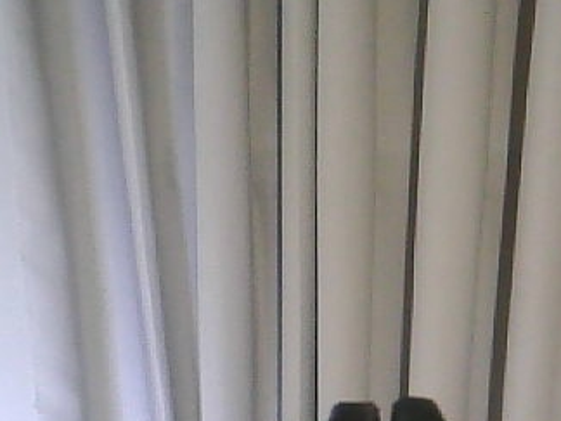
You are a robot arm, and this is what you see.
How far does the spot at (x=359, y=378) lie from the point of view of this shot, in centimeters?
Roughly 93 centimeters.
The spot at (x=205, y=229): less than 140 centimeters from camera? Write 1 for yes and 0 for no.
1
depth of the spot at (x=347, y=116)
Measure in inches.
Looks like 34 inches.
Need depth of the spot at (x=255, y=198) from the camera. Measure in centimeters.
About 94 centimeters.
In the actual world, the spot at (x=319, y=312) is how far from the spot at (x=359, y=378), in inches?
I'd say 3 inches.
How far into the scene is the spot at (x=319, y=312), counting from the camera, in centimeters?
Roughly 91 centimeters from the viewpoint.
